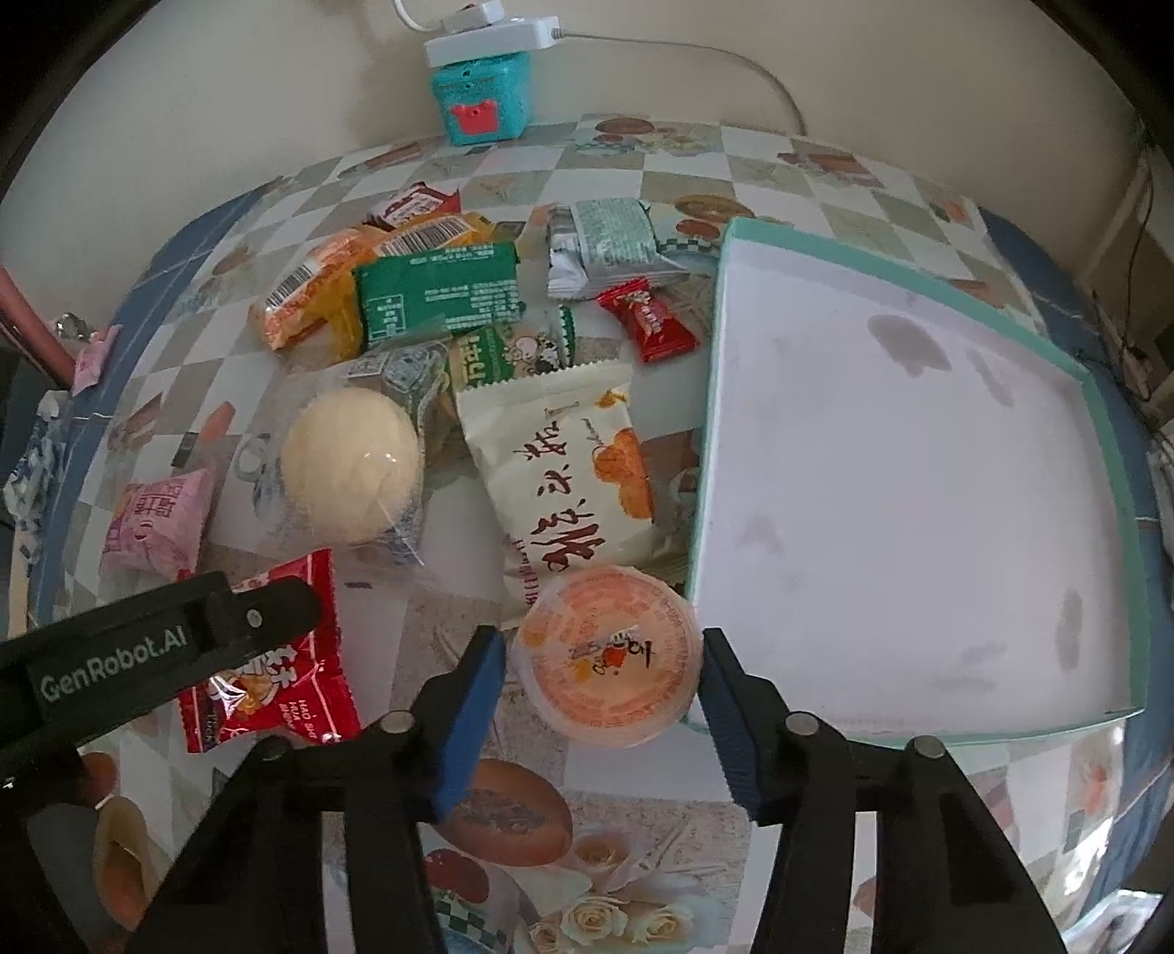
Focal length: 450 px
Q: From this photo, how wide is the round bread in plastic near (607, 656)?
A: 4.8 centimetres
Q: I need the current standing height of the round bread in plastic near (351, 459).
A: 4.3 centimetres
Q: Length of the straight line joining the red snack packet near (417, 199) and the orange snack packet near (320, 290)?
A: 8.7 centimetres
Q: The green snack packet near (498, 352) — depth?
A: 16.8 centimetres
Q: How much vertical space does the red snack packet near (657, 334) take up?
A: 1.6 centimetres
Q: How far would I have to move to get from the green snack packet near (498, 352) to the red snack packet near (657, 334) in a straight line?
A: 6.8 centimetres
